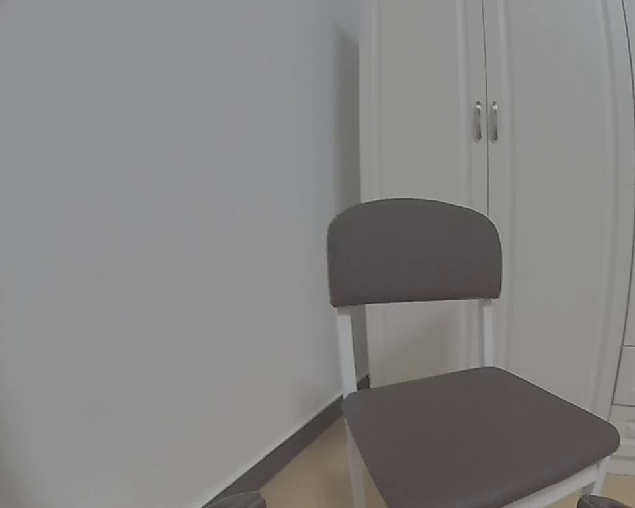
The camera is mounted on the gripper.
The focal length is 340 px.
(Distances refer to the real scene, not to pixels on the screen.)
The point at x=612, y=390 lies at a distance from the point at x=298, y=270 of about 1.048m.
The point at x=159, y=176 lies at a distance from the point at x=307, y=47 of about 0.749m.
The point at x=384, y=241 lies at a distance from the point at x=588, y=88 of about 0.704m.
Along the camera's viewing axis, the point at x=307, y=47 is 1.190m out.
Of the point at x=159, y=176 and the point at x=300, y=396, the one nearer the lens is the point at x=159, y=176.
